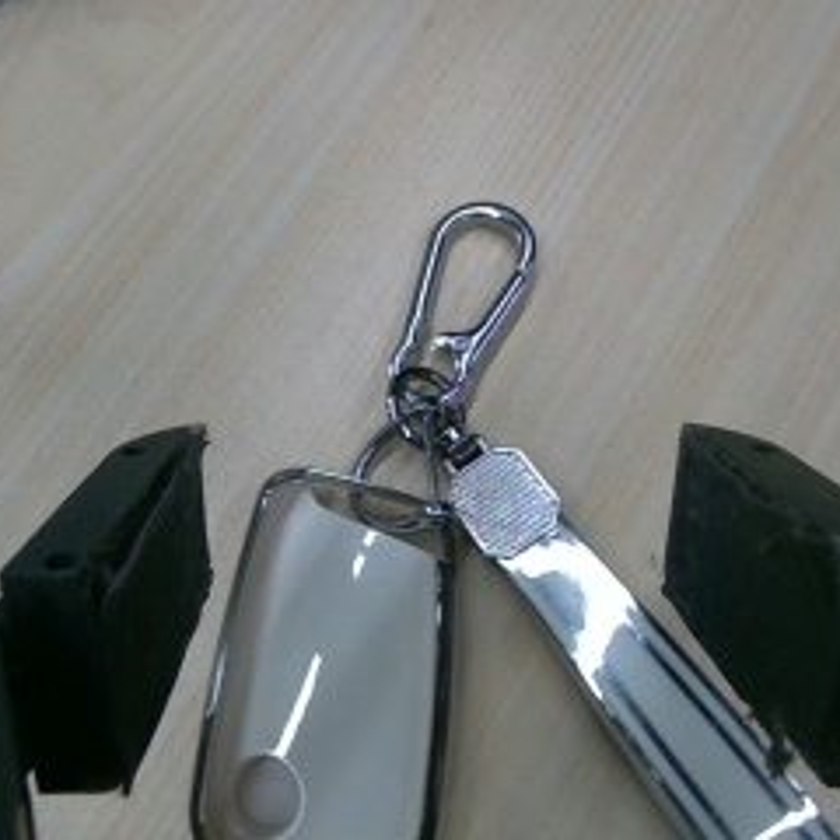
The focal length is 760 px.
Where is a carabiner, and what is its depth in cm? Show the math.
Location: (467, 344)
Endpoints: (418, 288), (508, 318)
Size in the image = √((508 − 418)² + (318 − 288)²) = 95 px
True size ≈ 1.9 cm
Depth = focal length × true size ÷ size in the image = 760 × 1.9 ÷ 95 = 15.2 cm
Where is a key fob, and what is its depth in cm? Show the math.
Location: (327, 694)
Endpoints: (217, 649), (446, 674)
Size in the image = √((446 − 217)² + (674 − 649)²) = 230 px
True size ≈ 4.0 cm
Depth = focal length × true size ÷ size in the image = 760 × 4.0 ÷ 230 = 13.2 cm
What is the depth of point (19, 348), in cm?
16.1
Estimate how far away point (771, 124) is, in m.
0.160
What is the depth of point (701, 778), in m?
0.113
